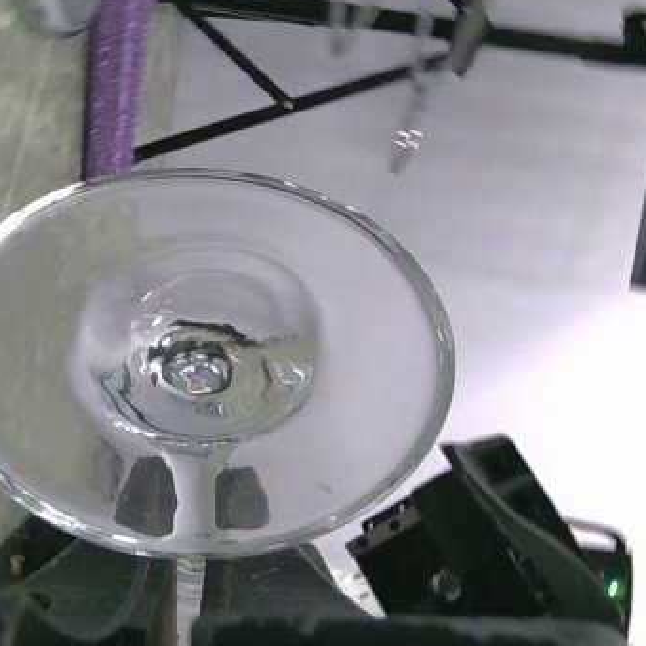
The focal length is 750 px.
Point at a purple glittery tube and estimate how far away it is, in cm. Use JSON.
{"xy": [126, 8], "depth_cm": 51.9}
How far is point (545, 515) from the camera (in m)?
0.358
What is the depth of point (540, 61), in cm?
84.5
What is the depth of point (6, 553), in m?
0.576
